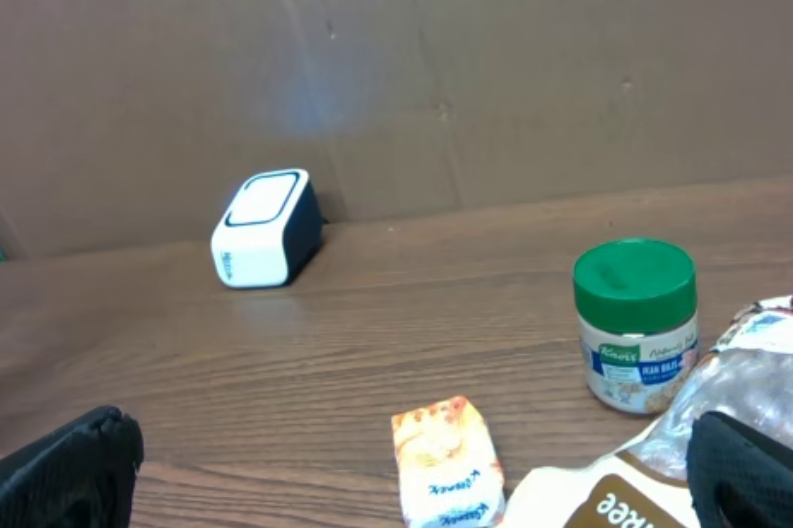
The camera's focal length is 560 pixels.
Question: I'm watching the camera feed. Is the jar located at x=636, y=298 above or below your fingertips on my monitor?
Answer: above

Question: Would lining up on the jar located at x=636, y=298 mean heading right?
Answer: yep

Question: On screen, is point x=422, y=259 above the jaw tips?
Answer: yep

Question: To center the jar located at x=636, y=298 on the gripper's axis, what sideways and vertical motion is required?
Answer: 0.110 meters to the right, then 0.079 meters down

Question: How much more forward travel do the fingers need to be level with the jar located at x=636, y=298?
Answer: 0.178 meters

